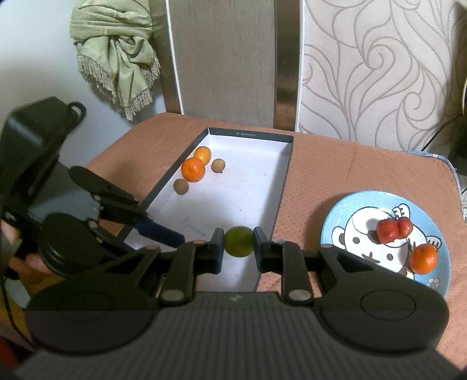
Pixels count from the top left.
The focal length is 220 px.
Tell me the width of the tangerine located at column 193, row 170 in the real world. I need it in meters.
about 0.039 m
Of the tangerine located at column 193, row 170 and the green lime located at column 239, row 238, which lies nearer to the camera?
the green lime
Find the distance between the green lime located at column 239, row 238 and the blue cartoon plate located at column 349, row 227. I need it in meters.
about 0.196 m
